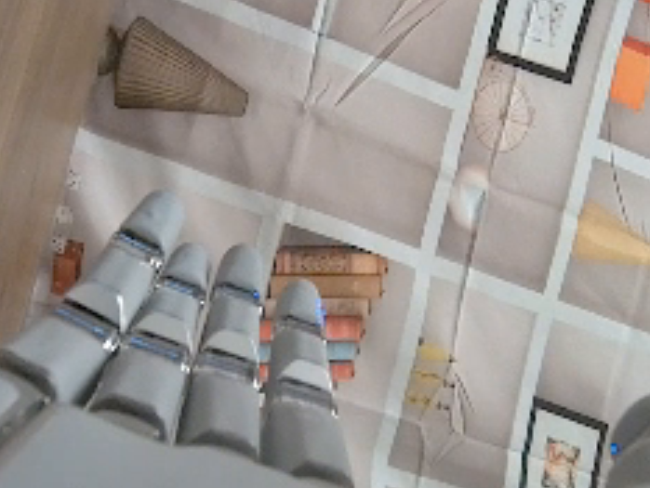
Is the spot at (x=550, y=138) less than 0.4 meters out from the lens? no
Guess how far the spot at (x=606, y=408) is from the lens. roughly 655 millimeters
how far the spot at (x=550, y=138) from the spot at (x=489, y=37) roughly 110 millimeters
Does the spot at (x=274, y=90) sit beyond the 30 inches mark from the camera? no
